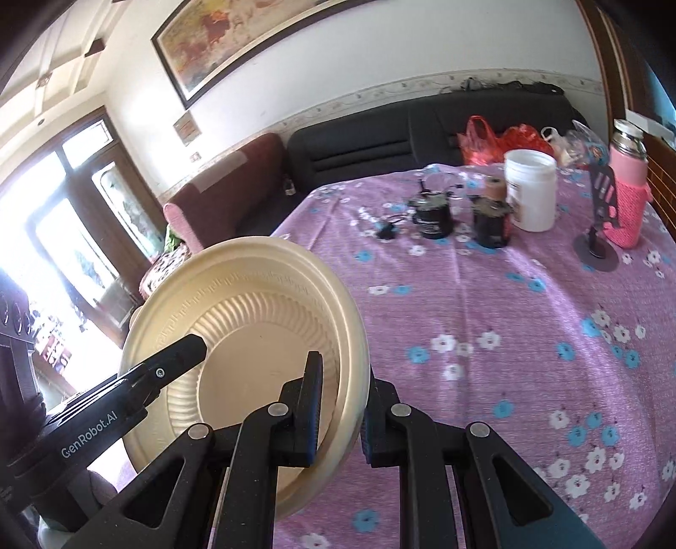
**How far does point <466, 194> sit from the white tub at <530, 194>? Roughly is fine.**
approx 0.17 meters

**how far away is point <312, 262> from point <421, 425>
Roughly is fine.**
I'd say 0.08 meters.

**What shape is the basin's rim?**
The basin's rim is round.

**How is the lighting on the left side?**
Very bright and overexposed

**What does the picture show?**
A black robotic gripper holds a cream-colored basin beside a table with a purple floral cloth in a living room.

